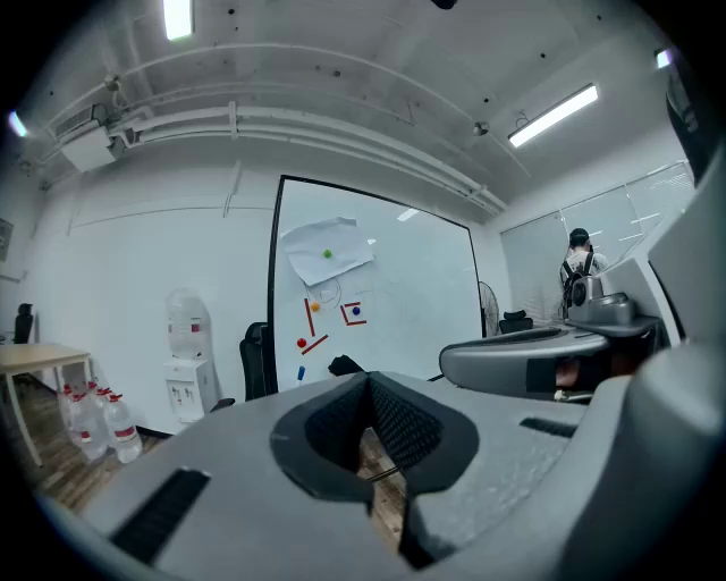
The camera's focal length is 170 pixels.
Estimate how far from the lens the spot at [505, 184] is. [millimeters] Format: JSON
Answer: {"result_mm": 2235}
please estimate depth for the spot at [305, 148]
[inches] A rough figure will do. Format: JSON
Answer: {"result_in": 66}
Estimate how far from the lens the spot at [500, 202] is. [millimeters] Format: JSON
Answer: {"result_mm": 2193}
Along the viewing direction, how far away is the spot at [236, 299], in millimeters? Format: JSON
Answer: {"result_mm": 1196}
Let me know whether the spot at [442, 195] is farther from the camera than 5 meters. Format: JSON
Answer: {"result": false}
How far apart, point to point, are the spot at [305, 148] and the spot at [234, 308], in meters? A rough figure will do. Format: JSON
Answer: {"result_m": 1.96}
